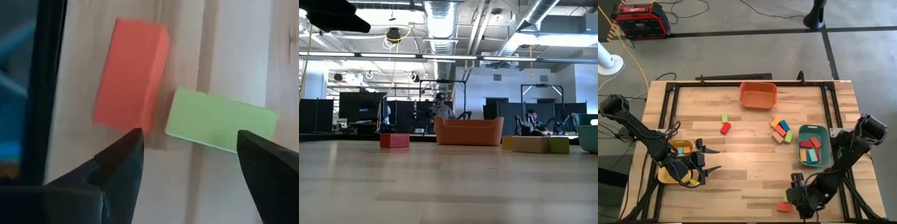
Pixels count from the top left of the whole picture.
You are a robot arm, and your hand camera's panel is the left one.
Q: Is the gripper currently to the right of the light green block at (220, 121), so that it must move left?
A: No.
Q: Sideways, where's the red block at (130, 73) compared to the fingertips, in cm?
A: Left: 3.2 centimeters.
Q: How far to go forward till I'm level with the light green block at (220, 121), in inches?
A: 0.8 inches.
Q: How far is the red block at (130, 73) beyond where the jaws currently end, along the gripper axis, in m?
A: 0.025 meters.
